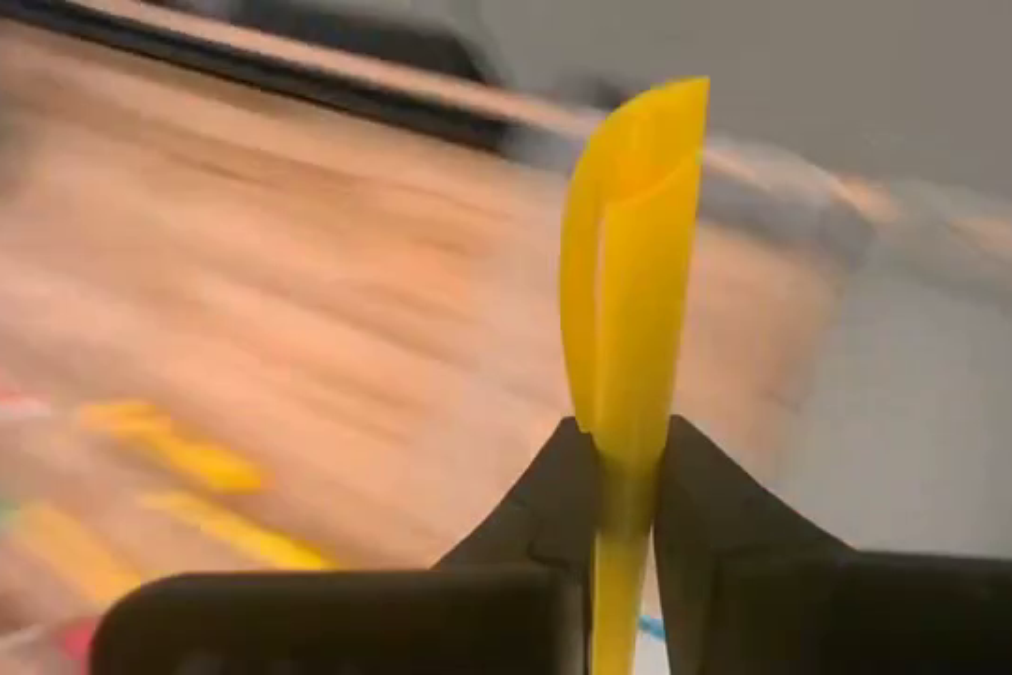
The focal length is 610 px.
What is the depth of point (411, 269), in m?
0.371
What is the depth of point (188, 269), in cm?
40.8
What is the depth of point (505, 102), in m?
0.362
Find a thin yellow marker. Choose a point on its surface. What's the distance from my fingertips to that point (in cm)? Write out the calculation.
Where the fingertips would meet: pixel (614, 444), depth ≈ 10.9 cm
Thin yellow marker: pixel (49, 535), depth ≈ 39.7 cm
Forward = object depth - fingertip depth = 39.7 - 10.9 = 28.8 cm
Right of the fingertips ≈ -34.4 cm
Down from the fingertips ≈ 11.0 cm
Total distance = √(forward² + right² + down²) = √(28.8² + (-34.4)² + 11.0²) = 46.2 cm
